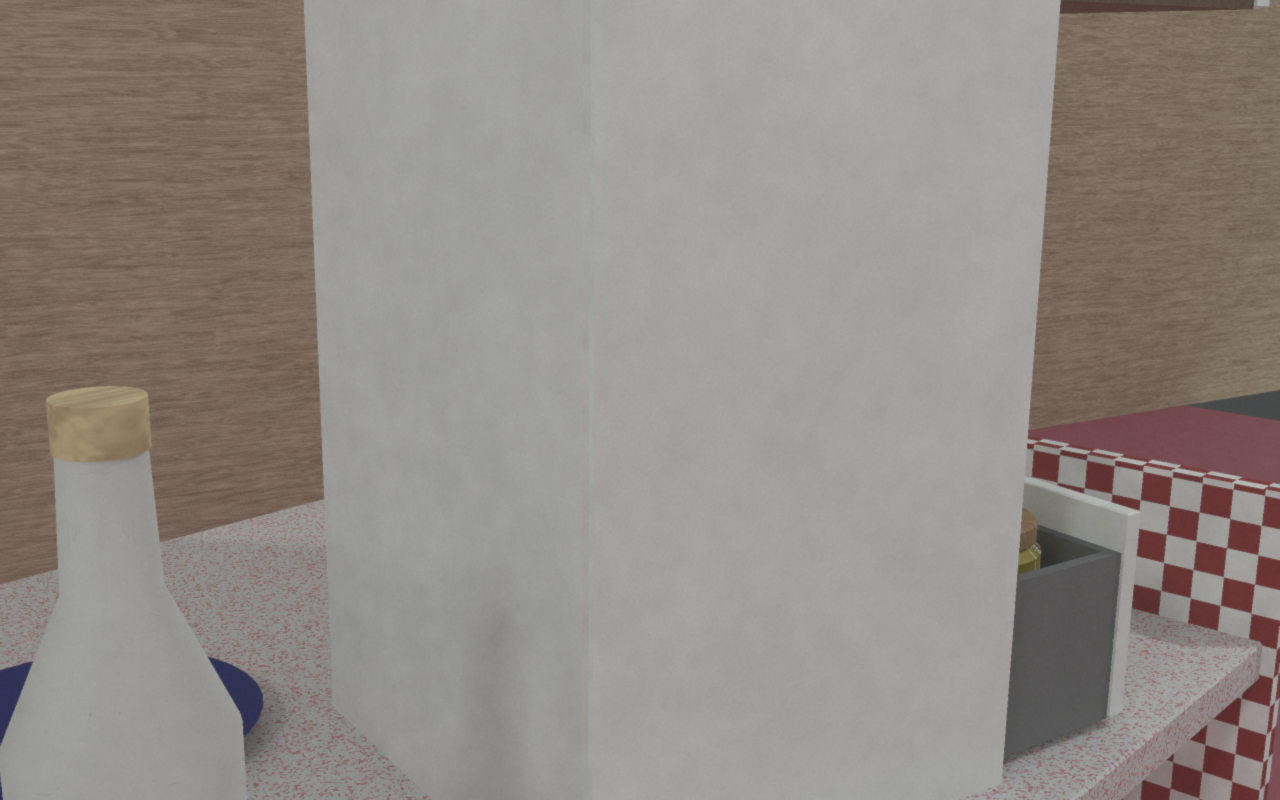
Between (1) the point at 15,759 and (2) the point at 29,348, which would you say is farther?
(2) the point at 29,348

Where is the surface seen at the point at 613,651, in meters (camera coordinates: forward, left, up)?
(0.655, 0.012, -0.114)

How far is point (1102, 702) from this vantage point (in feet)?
2.947

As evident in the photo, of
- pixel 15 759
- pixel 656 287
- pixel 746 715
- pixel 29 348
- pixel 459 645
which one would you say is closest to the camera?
pixel 15 759

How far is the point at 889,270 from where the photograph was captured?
0.705 metres

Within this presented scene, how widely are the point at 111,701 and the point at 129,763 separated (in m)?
0.020

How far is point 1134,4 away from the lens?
0.794 m

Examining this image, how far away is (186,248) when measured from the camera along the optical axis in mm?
3214

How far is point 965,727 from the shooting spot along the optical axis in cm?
80.8

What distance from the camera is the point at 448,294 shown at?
0.717 meters

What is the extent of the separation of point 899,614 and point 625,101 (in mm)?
318

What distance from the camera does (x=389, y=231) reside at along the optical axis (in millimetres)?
766

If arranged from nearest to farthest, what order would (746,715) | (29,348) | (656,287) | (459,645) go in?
(656,287), (746,715), (459,645), (29,348)

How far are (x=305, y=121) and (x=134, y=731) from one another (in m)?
2.997

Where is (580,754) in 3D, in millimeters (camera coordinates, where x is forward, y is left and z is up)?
(662, 27, -162)

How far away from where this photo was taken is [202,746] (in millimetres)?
461

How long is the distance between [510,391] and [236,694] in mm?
355

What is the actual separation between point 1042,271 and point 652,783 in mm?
4117

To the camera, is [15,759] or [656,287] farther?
[656,287]

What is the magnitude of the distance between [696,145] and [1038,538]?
0.424 m

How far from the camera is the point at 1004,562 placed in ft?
2.619

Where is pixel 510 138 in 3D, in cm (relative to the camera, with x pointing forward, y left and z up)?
(64.7, 5.8, 11.7)

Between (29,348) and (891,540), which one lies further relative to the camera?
(29,348)
